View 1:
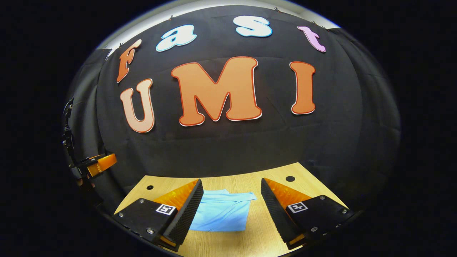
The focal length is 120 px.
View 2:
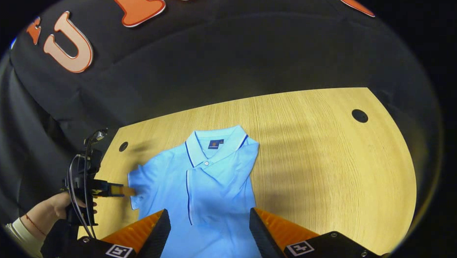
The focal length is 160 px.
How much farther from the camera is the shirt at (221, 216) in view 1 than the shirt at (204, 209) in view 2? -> 4.7cm
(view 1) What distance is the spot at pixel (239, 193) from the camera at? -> 47.3cm
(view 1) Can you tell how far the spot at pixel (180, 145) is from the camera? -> 52.4cm
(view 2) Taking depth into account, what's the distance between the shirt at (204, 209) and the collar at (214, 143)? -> 20.0cm
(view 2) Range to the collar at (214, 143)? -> 42.3cm
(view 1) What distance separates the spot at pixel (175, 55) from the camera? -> 36.4cm
